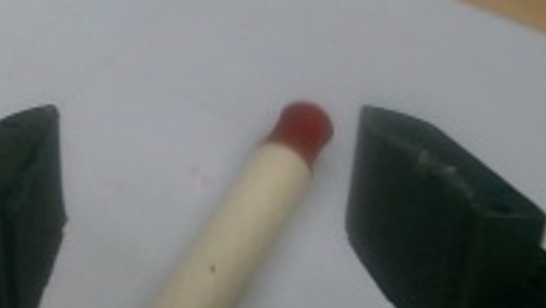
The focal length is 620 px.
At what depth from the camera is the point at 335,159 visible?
25.6 cm

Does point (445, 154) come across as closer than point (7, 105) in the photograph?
Yes

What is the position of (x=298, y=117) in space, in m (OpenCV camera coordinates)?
(0.009, -0.015, 0.259)

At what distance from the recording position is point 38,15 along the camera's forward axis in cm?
26.9

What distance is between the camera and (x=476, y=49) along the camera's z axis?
1.071 feet

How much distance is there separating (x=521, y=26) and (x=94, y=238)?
10.03 inches

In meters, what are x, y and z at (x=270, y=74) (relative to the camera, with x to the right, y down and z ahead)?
(-0.002, -0.035, 0.279)

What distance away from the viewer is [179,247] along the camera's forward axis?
0.695 feet

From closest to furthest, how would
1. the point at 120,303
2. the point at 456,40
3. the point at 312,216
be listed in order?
the point at 120,303, the point at 312,216, the point at 456,40

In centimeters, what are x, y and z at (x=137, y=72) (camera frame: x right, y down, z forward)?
(-5.9, -3.6, 26.1)

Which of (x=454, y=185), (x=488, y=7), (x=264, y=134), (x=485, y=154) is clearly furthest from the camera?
(x=488, y=7)

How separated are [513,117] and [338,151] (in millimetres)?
91

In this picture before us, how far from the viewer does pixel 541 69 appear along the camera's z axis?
1.072 feet

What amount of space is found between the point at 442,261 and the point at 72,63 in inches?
8.22

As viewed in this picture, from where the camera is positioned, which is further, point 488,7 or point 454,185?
point 488,7

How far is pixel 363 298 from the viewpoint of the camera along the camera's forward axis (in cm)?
21.8

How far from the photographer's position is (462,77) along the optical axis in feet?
1.012

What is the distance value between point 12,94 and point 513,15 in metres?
0.280

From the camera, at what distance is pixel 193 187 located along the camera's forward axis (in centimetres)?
22.9

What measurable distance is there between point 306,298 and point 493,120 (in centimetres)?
13.3

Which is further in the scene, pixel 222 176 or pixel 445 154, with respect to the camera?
pixel 222 176

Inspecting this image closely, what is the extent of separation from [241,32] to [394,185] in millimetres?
212

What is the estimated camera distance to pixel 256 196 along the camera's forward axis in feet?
0.757
